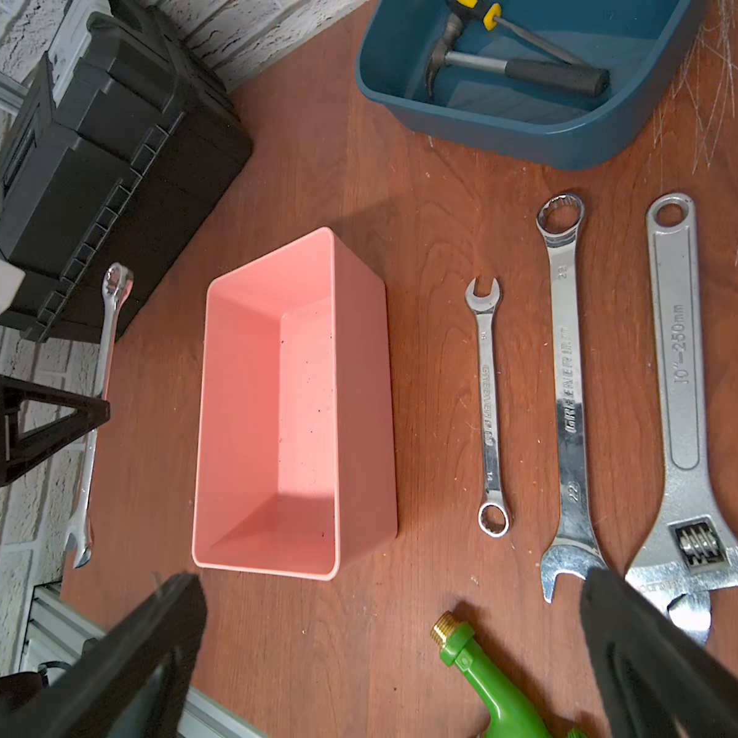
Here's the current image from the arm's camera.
Left/right offset of the hammer at [521, 63] with respect to the end effector? Give it in centimetres. Use a full sentence. -> The side offset from the fingertips to the hammer at [521, 63] works out to 9.3 cm right.
Give me the depth of the hammer at [521, 63]. Give it in centimetres. Use a full sentence. -> Seen from the camera, the hammer at [521, 63] lies at a depth of 32.8 cm.
Would the jaws have to travel up or down in the wrist-cam image to be aimed directly at the hammer at [521, 63]? Use a full sentence. -> Seen from the hand camera, aiming at the hammer at [521, 63] calls for a shift up.
